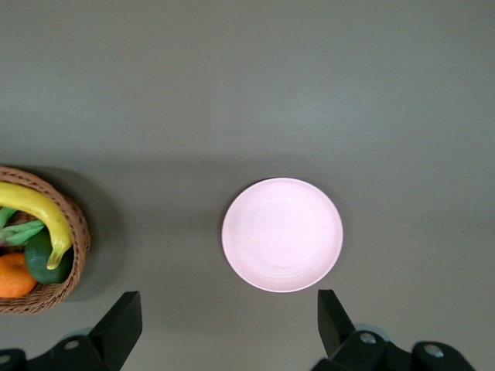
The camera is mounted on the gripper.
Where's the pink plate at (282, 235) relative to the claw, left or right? The answer is right.
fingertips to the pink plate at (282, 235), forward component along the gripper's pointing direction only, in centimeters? Looks like 34.6 cm.
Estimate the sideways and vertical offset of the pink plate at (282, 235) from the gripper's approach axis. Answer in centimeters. Move the gripper 7.1 cm to the right and 6.4 cm down.
